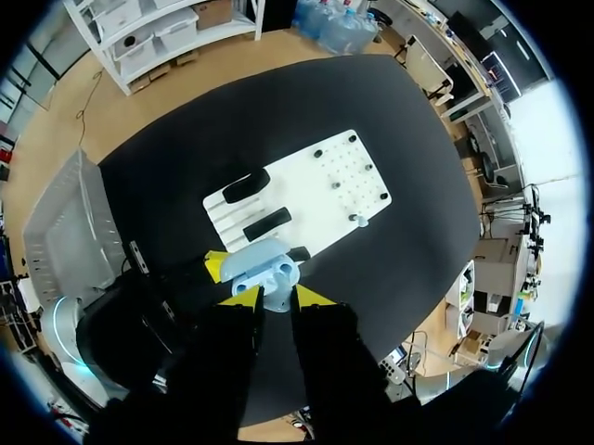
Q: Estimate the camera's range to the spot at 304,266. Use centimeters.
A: roughly 30.3 centimeters
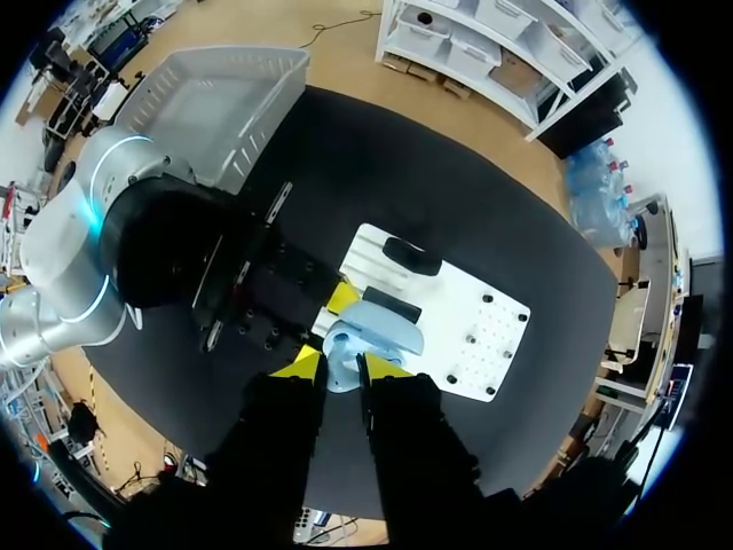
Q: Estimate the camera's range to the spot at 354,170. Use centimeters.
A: roughly 30.5 centimeters
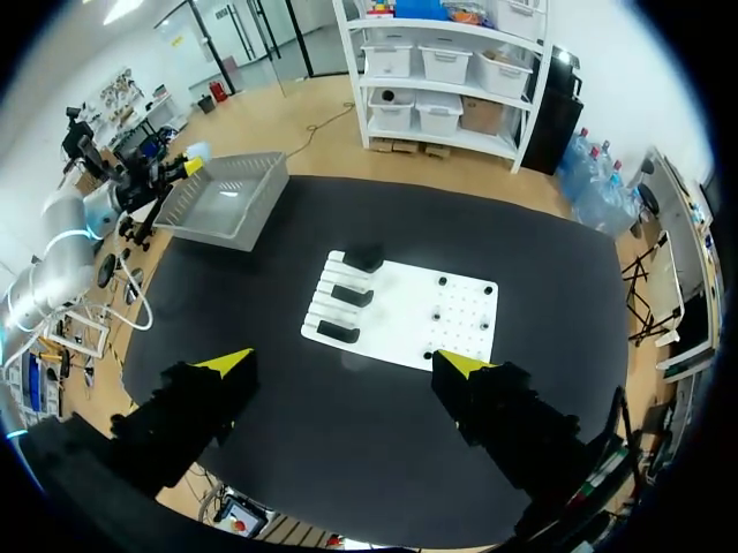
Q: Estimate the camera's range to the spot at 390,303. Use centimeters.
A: roughly 37.3 centimeters
